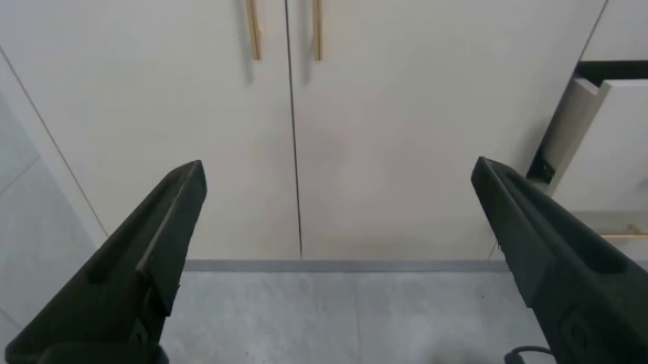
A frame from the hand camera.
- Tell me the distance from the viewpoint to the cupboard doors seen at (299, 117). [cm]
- About 56 centimetres
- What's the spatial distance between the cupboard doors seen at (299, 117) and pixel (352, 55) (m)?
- About 0.12 metres
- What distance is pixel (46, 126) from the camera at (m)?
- About 0.56 metres
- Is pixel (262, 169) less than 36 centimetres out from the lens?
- No
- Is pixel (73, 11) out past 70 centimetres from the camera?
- No
